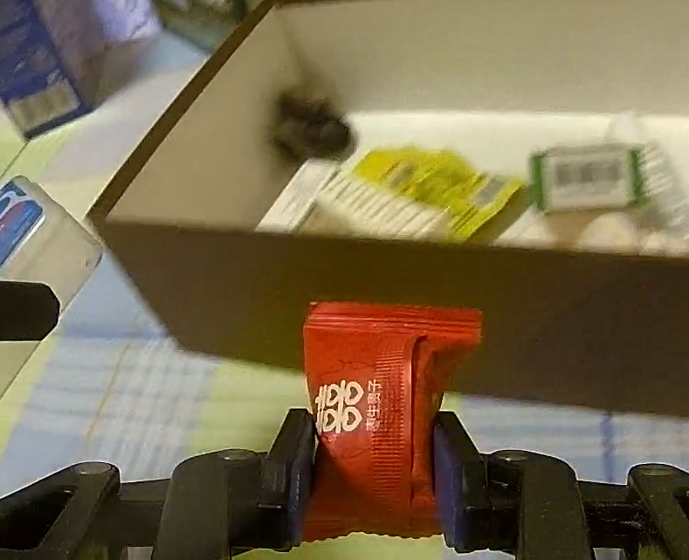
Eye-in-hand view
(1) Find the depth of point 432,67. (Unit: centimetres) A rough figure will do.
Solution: About 47 cm
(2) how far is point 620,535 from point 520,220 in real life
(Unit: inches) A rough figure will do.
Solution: About 13 in
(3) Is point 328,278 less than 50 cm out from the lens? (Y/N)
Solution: Y
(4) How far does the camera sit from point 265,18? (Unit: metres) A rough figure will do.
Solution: About 0.46 m
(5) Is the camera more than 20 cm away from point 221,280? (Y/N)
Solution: Y
